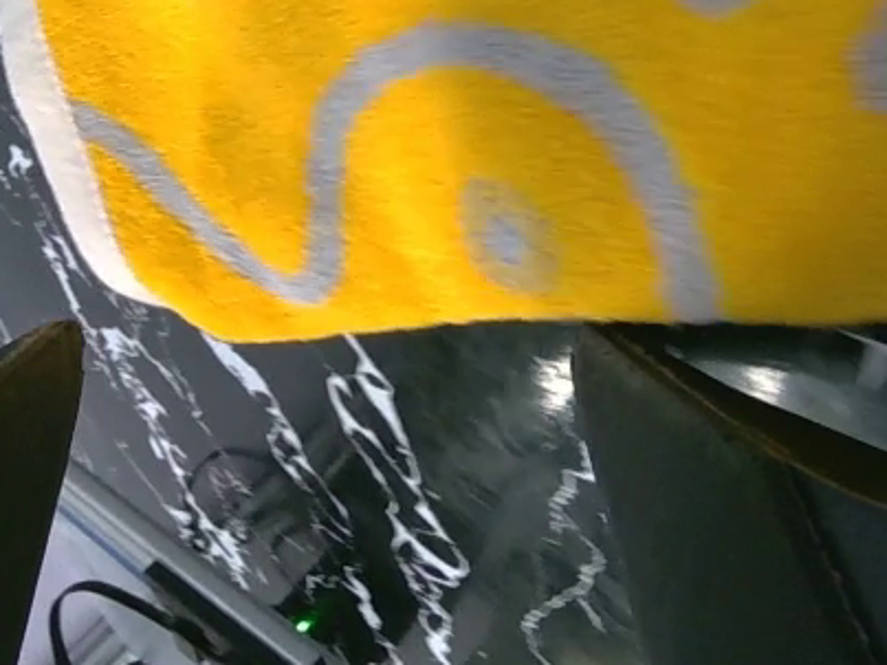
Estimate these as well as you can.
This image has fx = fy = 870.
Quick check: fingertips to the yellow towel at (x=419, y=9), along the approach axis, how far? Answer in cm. About 2.2 cm, forward only.
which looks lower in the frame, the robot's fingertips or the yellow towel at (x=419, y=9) In the frame, the robot's fingertips appear lower than the yellow towel at (x=419, y=9).
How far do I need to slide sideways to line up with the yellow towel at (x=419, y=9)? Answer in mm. Roughly 14 mm to the right.
